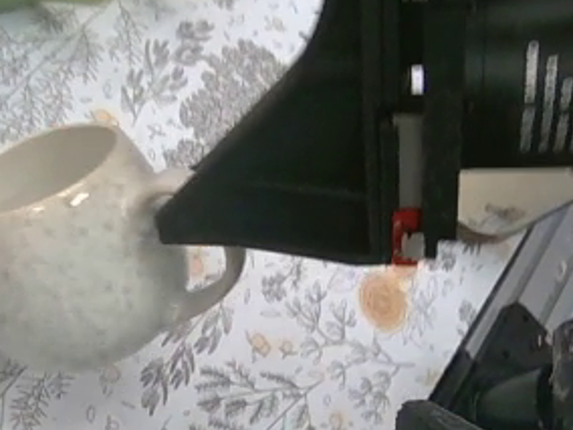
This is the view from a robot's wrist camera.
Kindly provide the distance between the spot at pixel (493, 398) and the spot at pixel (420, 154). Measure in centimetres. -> That's roughly 33.8 centimetres.
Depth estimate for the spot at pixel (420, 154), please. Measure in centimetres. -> About 23.9 centimetres.
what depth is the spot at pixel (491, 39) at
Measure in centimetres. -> The depth is 23.2 centimetres.
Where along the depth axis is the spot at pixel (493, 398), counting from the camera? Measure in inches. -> Close to 21.0 inches.
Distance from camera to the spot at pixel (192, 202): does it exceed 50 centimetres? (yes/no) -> no
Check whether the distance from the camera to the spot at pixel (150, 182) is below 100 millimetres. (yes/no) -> no
